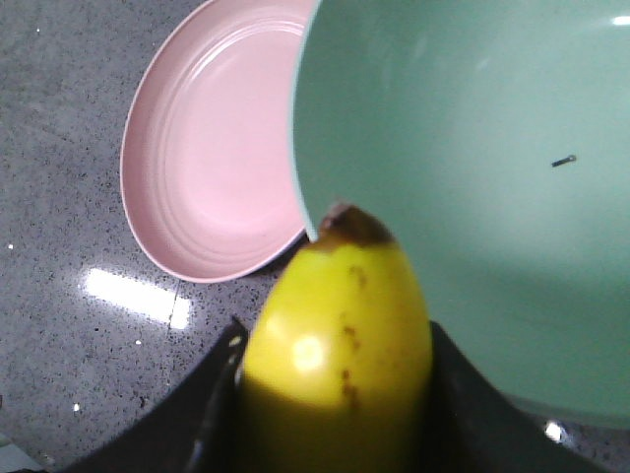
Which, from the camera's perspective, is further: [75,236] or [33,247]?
[33,247]

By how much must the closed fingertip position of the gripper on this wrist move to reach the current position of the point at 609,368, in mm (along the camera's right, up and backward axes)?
(91, -13, -36)

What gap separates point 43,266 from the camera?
43.1cm

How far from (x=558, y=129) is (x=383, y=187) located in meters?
0.082

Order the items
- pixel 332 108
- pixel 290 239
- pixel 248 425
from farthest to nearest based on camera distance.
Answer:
pixel 290 239 → pixel 332 108 → pixel 248 425

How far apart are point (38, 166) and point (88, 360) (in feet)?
0.684

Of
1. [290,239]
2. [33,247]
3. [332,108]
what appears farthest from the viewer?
[33,247]

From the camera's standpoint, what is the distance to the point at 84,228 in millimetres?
409

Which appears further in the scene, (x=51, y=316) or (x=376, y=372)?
(x=51, y=316)

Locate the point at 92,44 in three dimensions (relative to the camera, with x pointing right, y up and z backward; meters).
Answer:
(-0.214, 0.171, -0.459)

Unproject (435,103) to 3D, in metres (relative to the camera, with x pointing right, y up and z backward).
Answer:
(0.056, 0.058, -0.231)

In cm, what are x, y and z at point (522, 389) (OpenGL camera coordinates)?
(6.1, -4.9, -14.6)

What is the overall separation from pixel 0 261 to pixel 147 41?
0.848 ft

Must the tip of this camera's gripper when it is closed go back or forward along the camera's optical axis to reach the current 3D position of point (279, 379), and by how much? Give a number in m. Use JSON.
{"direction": "back", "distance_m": 0.034}

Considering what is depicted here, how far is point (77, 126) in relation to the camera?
1.461 feet

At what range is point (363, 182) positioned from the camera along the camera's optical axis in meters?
0.212

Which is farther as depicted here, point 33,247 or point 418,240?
point 33,247

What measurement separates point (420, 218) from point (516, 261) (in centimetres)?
4.4

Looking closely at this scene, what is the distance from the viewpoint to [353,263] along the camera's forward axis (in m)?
0.089

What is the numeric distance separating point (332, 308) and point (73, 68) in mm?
482

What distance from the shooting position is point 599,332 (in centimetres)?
17.2

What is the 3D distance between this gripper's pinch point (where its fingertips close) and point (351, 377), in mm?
38

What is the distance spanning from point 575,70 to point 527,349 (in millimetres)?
130

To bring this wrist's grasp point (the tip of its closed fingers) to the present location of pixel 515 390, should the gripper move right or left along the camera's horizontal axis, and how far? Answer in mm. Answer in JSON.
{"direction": "right", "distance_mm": 58}

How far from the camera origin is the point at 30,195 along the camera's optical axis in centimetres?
46.6

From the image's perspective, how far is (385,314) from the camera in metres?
0.086

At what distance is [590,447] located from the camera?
0.195 meters
